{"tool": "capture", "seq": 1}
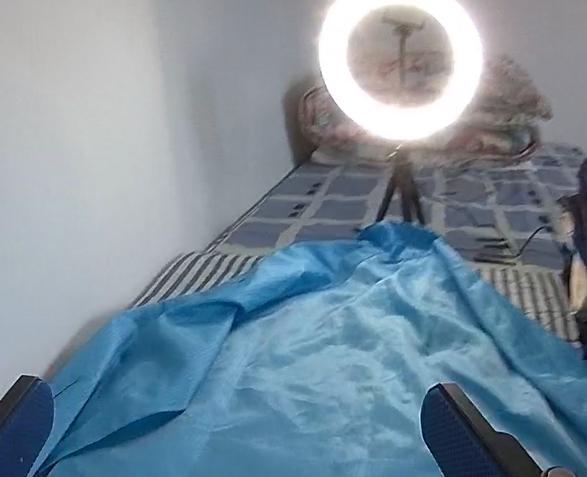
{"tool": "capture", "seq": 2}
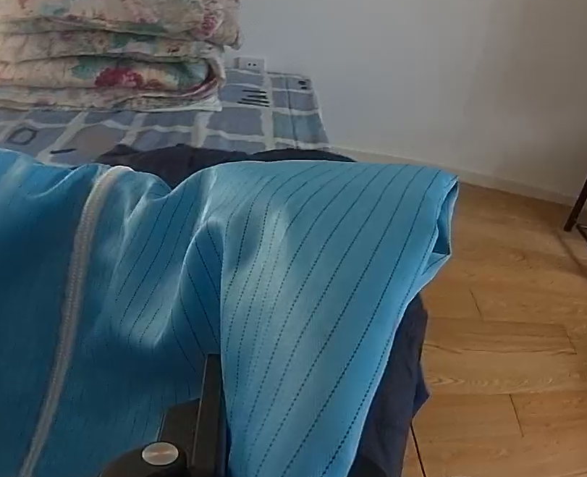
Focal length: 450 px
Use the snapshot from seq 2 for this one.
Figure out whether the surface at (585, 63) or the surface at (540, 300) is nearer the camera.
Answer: The surface at (540, 300).
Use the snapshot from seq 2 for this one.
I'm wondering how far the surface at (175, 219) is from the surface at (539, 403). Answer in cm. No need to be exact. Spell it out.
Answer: Ninety-nine centimetres.
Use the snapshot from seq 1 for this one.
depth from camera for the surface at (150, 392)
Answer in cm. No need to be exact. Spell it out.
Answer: Forty-eight centimetres.
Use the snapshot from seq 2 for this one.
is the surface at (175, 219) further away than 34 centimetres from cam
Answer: No.
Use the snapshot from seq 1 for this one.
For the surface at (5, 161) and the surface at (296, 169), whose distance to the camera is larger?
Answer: The surface at (296, 169).
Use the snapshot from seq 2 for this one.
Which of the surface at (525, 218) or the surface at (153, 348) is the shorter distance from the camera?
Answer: The surface at (153, 348).
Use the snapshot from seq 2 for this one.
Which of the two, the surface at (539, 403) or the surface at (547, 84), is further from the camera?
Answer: The surface at (547, 84).
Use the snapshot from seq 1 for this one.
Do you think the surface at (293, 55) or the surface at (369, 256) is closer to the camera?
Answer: The surface at (369, 256).
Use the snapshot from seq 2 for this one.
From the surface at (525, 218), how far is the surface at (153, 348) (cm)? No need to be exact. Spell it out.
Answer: One hundred sixty-seven centimetres.
